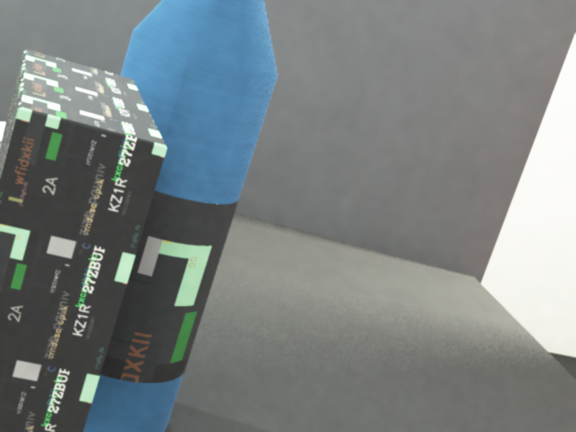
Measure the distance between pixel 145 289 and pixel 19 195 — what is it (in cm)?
19.8

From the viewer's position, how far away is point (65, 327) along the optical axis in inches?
16.35

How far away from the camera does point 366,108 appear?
125.6 centimetres

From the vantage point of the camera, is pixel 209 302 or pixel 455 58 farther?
pixel 455 58

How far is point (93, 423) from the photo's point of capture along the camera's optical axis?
60.4cm

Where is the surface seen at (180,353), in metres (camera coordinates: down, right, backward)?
(0.083, -0.065, -0.617)

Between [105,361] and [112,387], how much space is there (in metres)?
0.017

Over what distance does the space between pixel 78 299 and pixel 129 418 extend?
21.4 cm

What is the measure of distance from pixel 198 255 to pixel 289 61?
66.8cm

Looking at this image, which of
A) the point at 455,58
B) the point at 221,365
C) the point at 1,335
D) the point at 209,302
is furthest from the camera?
the point at 455,58

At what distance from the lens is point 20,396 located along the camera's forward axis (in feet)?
1.376

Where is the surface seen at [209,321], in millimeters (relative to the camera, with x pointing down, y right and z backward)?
(89, -66, -865)

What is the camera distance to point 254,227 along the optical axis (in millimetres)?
1226

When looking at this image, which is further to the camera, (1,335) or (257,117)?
(257,117)

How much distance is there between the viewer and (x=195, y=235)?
58.6 centimetres

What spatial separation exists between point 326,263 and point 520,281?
8.688 feet

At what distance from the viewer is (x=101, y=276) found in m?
0.412

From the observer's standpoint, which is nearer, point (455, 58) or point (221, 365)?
point (221, 365)

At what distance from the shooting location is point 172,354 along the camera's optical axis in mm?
610

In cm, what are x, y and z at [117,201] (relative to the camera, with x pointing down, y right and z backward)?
(-0.6, -6.8, -40.5)

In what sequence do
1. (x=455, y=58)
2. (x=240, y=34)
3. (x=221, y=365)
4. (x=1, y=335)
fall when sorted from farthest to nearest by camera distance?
1. (x=455, y=58)
2. (x=221, y=365)
3. (x=240, y=34)
4. (x=1, y=335)

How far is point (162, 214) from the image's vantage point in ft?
1.886

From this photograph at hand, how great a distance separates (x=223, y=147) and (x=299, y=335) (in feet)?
1.189
